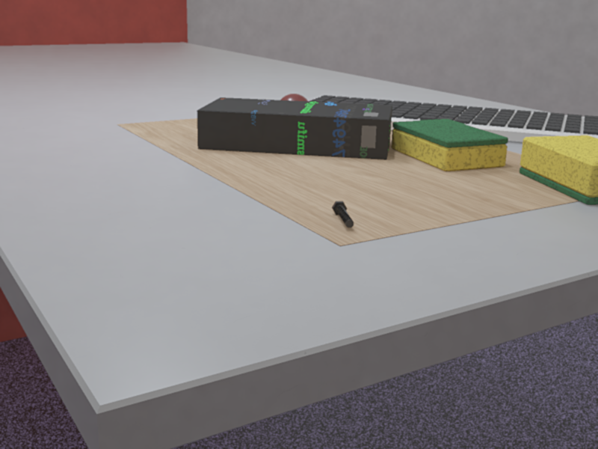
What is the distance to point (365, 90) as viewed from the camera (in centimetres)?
114.3

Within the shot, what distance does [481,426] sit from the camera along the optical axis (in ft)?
5.30

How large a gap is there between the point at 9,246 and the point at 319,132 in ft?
1.07

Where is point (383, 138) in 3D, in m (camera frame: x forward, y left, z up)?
(0.672, -0.079, 0.080)

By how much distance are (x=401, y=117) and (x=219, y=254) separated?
441 millimetres

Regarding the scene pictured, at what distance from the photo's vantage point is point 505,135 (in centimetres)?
77.0

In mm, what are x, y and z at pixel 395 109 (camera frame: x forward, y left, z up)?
(867, -115, 137)

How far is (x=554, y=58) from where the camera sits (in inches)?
115.78

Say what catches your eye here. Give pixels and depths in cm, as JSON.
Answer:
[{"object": "bolt", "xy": [342, 213], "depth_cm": 49.2}]

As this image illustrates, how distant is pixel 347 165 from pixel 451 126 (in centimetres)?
11.8

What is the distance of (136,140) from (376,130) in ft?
0.81

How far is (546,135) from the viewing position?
75.5 cm

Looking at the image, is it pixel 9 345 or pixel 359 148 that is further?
pixel 9 345

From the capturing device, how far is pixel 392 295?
0.38 m

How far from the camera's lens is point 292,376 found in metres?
0.32

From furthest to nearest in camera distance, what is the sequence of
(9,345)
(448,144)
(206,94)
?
(9,345)
(206,94)
(448,144)

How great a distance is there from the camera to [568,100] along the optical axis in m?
2.97

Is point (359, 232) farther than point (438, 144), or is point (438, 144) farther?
point (438, 144)
